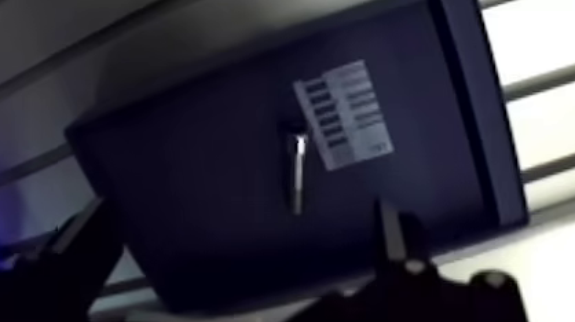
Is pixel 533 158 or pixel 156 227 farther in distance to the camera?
pixel 156 227

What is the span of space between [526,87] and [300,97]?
0.116 m

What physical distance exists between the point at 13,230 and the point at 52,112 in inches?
4.14

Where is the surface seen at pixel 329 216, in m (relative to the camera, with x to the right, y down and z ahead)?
(0.022, 0.030, 0.281)

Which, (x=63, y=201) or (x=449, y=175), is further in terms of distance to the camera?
(x=63, y=201)

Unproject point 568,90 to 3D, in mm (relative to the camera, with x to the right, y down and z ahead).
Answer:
(143, -36, 241)

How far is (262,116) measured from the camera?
0.263 m

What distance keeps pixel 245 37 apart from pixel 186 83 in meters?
0.037

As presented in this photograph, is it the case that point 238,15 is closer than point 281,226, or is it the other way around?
point 238,15

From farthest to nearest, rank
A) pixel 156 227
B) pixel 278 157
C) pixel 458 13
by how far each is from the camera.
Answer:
pixel 156 227 → pixel 278 157 → pixel 458 13

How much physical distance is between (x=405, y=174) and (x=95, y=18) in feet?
0.595

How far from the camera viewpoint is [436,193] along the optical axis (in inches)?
10.52

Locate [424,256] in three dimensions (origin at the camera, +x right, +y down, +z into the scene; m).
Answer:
(0.036, 0.026, 0.136)

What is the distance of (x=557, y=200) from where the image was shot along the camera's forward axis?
268mm

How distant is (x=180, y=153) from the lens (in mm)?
277

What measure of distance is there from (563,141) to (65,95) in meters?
0.276

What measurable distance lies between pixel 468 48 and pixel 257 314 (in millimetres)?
201

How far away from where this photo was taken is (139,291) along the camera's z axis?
0.341m

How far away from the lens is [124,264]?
33.1 cm

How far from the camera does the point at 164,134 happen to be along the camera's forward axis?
27.4cm

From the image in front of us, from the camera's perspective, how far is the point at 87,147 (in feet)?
0.884

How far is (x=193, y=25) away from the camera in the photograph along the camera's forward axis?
0.254 meters

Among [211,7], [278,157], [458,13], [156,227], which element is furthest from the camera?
[156,227]
